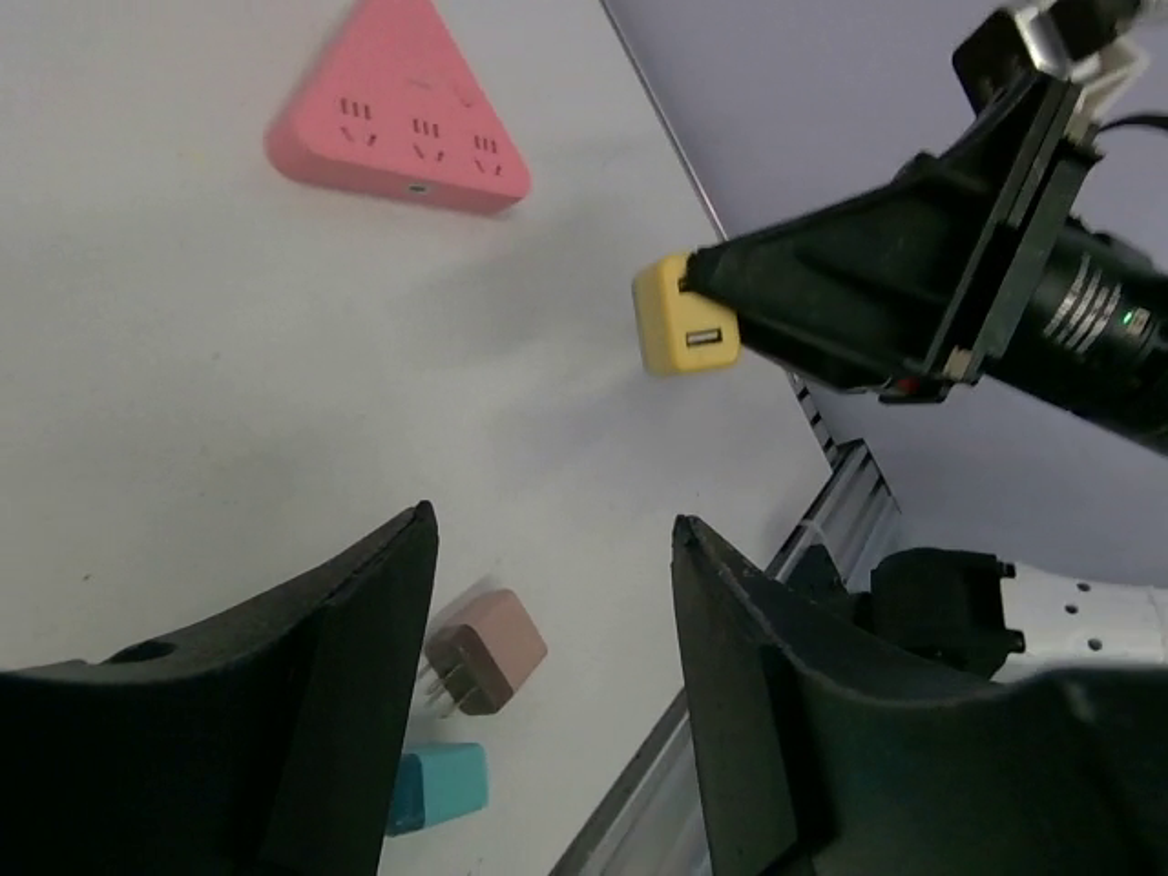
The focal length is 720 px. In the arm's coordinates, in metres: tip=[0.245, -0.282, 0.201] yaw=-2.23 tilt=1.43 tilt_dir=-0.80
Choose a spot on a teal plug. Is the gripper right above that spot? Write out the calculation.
Teal plug: at (440, 785)
Going straight down, the gripper lands at: (228, 654)
Offset right in the picture ≈ 0.076 m
Offset up in the picture ≈ -0.042 m
Picture right, in the arm's axes = (cos(yaw), sin(yaw)) = (cos(-2.23), sin(-2.23)) = (-0.612, -0.790)
Picture up, in the arm's axes = (-sin(yaw), cos(yaw)) = (0.790, -0.612)
Move = offset right × picture right + offset up × picture up = 0.076 × (-0.612, -0.790) + (-0.042) × (0.790, -0.612) = (-0.080, -0.034) m
Target = tip + move = (0.245, -0.282) + (-0.080, -0.034) = (0.165, -0.316) m
Distance to move = √((-0.080)² + (-0.034)²) = 0.087 m
Lined up (within 0.02 m)? 0.087 ≥ 0.02, so no
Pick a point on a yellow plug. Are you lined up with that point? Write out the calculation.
Yellow plug: at (687, 329)
Going straight down, the gripper lands at: (228, 654)
Offset right in the picture ≈ 0.065 m
Offset up in the picture ≈ 0.092 m
Picture right, in the arm's axes = (cos(yaw), sin(yaw)) = (cos(-2.23), sin(-2.23)) = (-0.612, -0.790)
Picture up, in the arm's axes = (-sin(yaw), cos(yaw)) = (0.790, -0.612)
Move = offset right × picture right + offset up × picture up = 0.065 × (-0.612, -0.790) + 0.092 × (0.790, -0.612) = (0.033, -0.108) m
Target = tip + move = (0.245, -0.282) + (0.033, -0.108) = (0.278, -0.390) m
Distance to move = √(0.033² + (-0.108)²) = 0.113 m
Lined up (within 0.02 m)? 0.113 ≥ 0.02, so no
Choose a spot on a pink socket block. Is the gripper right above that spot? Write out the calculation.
Pink socket block: at (391, 119)
Going straight down, the gripper lands at: (228, 654)
Offset right in the picture ≈ 0.001 m
Offset up in the picture ≈ 0.261 m
Picture right, in the arm's axes = (cos(yaw), sin(yaw)) = (cos(-2.23), sin(-2.23)) = (-0.612, -0.790)
Picture up, in the arm's axes = (-sin(yaw), cos(yaw)) = (0.790, -0.612)
Move = offset right × picture right + offset up × picture up = 0.001 × (-0.612, -0.790) + 0.261 × (0.790, -0.612) = (0.206, -0.161) m
Target = tip + move = (0.245, -0.282) + (0.206, -0.161) = (0.451, -0.443) m
Distance to move = √(0.206² + (-0.161)²) = 0.261 m
Lined up (within 0.02 m)? 0.261 ≥ 0.02, so no
